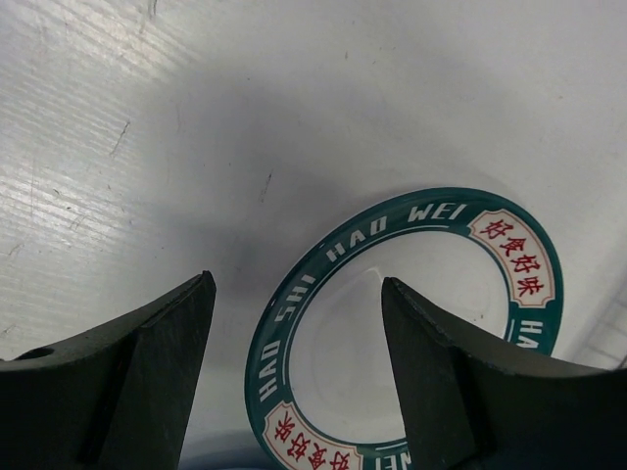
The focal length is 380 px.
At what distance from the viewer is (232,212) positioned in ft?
0.597

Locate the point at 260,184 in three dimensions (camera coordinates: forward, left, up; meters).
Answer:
(0.181, 0.025, 0.025)

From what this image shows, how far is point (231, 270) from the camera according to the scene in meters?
0.191

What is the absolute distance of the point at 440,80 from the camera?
191mm

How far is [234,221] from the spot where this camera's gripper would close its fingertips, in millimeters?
53

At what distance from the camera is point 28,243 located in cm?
16.1

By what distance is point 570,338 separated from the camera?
28.8cm

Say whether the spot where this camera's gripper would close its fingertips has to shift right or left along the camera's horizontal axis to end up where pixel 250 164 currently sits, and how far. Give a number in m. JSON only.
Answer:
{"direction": "left", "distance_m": 0.023}

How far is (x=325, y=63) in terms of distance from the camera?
172mm

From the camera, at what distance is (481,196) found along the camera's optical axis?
0.625 feet

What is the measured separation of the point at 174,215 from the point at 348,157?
0.286 feet

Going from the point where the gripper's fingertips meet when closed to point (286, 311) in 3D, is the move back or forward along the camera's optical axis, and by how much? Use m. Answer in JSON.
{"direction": "forward", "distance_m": 0.040}

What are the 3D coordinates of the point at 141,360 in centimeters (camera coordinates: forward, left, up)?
(8.7, 3.9, -2.8)

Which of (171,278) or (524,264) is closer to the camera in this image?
(171,278)

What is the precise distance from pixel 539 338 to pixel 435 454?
20.5 centimetres

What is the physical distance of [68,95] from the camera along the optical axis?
148mm

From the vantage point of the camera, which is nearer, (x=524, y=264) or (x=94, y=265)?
(x=94, y=265)

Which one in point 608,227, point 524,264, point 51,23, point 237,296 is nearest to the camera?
point 51,23

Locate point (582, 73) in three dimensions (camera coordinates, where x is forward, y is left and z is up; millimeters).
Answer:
(213, -152, 92)

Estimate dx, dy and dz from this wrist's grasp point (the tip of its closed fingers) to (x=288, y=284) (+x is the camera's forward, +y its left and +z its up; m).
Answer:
(0.029, 0.005, -0.004)

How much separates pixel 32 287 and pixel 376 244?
0.529 ft

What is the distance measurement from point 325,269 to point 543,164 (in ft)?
0.486

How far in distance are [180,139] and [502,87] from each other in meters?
0.166

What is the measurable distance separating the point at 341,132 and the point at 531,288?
15.8 centimetres

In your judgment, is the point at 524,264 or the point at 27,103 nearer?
the point at 27,103

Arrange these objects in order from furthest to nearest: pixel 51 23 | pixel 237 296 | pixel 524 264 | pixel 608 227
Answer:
pixel 608 227 > pixel 524 264 > pixel 237 296 > pixel 51 23

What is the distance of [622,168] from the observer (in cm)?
24.6
